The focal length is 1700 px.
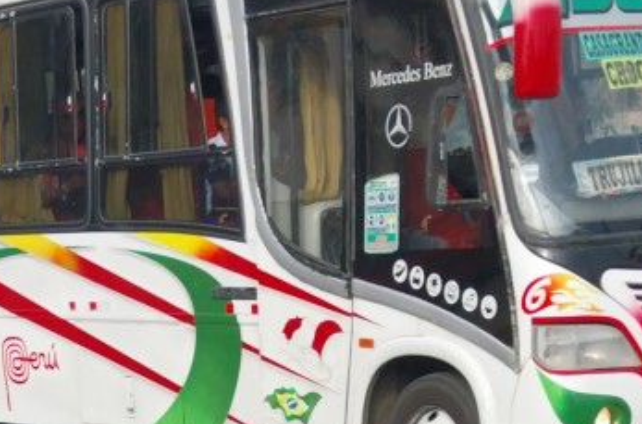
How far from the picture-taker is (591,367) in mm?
7712

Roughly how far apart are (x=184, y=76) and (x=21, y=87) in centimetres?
199

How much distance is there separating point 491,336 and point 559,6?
1.59m

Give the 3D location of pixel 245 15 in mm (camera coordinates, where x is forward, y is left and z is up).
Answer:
(9494, 423, 1094)

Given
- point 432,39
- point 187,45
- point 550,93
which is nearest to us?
point 550,93

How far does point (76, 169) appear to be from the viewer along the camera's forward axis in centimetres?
1089

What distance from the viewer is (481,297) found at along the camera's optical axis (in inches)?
315

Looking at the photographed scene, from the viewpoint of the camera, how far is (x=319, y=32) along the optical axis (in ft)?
29.5

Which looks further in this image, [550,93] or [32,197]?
[32,197]

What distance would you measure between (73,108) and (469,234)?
3748 mm

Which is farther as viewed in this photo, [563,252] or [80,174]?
[80,174]

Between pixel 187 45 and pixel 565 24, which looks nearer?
pixel 565 24

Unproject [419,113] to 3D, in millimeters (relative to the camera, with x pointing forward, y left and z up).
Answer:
(8426, -486, 486)

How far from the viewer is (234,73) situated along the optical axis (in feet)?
31.3

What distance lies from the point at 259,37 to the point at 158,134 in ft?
3.68

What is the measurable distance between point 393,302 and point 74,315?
3.08 metres

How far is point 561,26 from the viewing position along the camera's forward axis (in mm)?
7555

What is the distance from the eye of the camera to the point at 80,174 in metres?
10.9

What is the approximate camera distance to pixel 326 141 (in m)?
8.96

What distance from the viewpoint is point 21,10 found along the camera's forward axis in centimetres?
1151

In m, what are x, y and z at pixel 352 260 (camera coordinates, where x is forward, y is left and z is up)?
(8.73, -0.16, -0.25)

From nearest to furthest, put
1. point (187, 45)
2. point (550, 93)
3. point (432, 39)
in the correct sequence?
point (550, 93)
point (432, 39)
point (187, 45)

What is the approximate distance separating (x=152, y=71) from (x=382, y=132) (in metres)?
2.16
